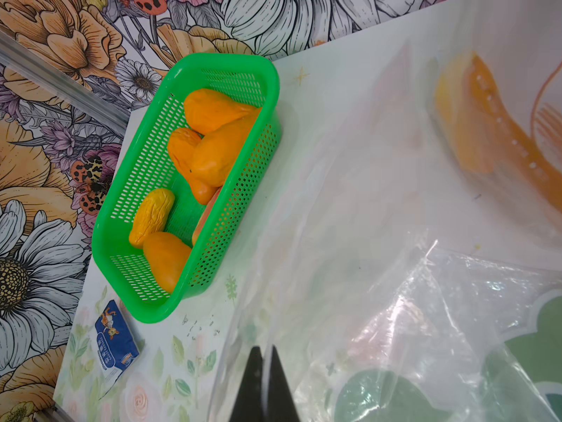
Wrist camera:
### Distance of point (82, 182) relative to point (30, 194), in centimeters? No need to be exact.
11

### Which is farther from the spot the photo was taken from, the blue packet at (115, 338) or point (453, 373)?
blue packet at (115, 338)

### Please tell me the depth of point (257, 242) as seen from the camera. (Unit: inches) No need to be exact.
14

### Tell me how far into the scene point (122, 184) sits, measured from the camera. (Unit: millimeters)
409

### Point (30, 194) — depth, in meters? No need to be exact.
0.49

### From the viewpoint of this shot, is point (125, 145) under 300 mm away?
No

